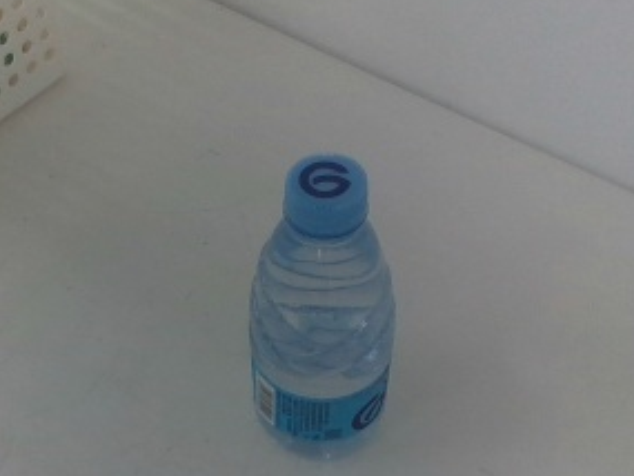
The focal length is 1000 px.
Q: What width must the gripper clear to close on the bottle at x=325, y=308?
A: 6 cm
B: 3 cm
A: A
